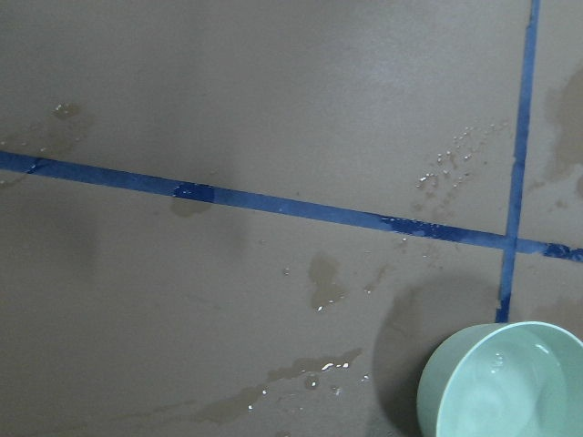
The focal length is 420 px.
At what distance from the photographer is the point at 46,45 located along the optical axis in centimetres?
23.5

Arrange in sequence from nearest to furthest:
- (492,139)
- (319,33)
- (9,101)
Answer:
(9,101) < (319,33) < (492,139)

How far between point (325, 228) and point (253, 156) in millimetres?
64

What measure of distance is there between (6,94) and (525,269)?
0.34 meters

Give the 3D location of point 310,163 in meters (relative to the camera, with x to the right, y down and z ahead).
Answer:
(0.011, -0.036, 0.266)

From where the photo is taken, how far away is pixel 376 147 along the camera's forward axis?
27.7 centimetres

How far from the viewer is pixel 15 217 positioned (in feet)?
0.75

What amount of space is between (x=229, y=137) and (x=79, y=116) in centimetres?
8.4

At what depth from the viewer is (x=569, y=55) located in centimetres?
31.4

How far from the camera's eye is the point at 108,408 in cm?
23.6

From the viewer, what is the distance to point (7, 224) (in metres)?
0.23

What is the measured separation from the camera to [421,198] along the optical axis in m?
0.28

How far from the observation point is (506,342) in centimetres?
27.9

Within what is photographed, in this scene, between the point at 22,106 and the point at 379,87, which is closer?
the point at 22,106

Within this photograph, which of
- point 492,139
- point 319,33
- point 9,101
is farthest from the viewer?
point 492,139

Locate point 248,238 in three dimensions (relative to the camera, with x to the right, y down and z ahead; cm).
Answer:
(-2.6, 1.0, 25.6)

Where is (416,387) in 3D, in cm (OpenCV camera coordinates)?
(8.2, 10.9, 27.8)

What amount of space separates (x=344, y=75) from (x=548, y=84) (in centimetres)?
15.8

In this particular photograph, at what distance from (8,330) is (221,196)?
13.5 cm

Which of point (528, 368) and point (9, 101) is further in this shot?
point (528, 368)

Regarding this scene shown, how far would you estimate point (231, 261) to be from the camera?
0.833 ft

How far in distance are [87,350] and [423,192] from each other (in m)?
0.23
